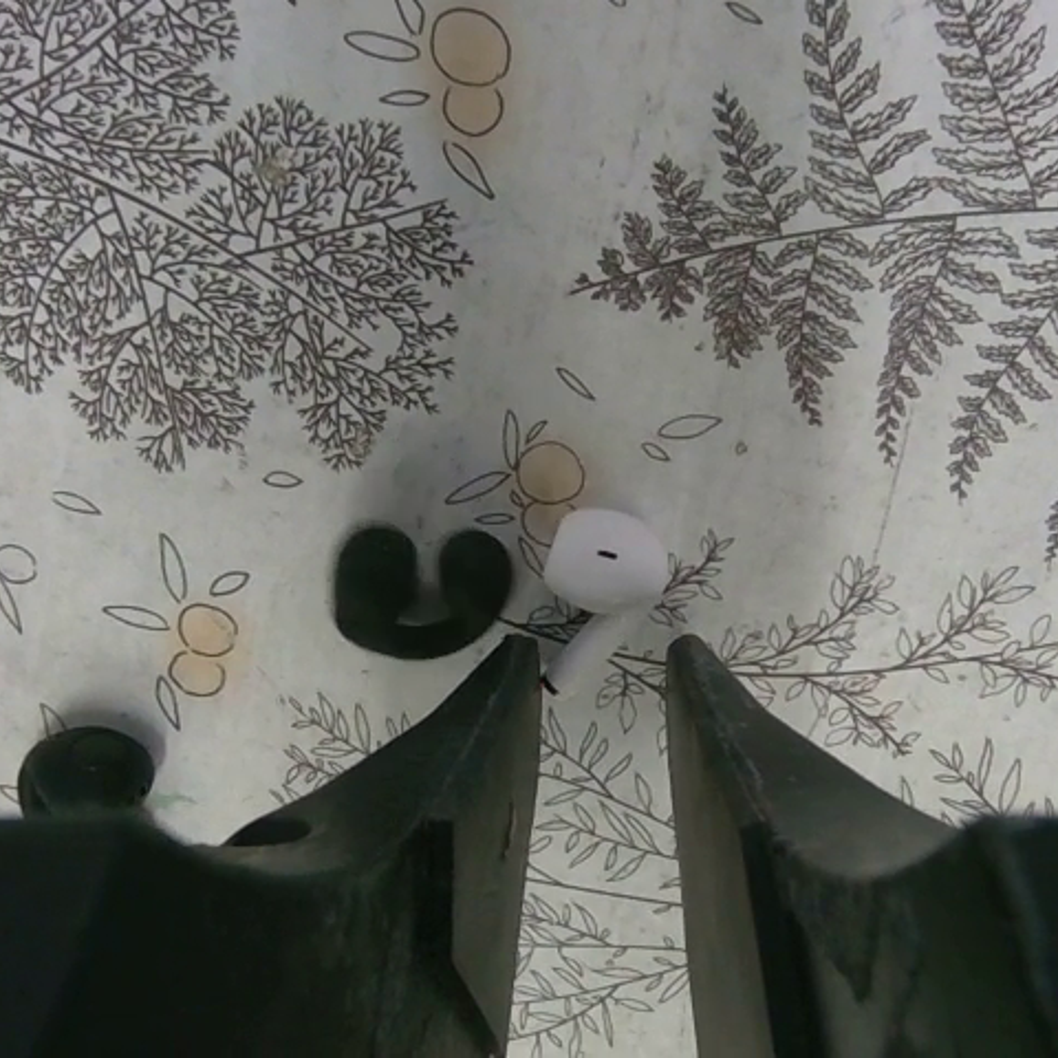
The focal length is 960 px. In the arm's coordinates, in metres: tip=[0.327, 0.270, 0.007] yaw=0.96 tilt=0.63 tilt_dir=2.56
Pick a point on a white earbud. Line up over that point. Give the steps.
White earbud: at (607, 563)
Going straight down, the gripper lands at: (601, 649)
Gap right in the picture ≈ 0.001 m
Gap up in the picture ≈ 0.014 m
Picture right, in the arm's axes = (cos(yaw), sin(yaw)) = (cos(0.96), sin(0.96)) = (0.574, 0.819)
Picture up, in the arm's axes = (-sin(yaw), cos(yaw)) = (-0.819, 0.574)
Move = gap right × picture right + gap up × picture up = 0.001 × (0.574, 0.819) + 0.014 × (-0.819, 0.574) = (-0.011, 0.009) m
Goal = tip + move = (0.327, 0.270) + (-0.011, 0.009) = (0.316, 0.279) m
Length of the move = √((-0.011)² + 0.009²) = 0.014 m
Lined up already (within 0.02 m)? 0.014 < 0.02, so yes
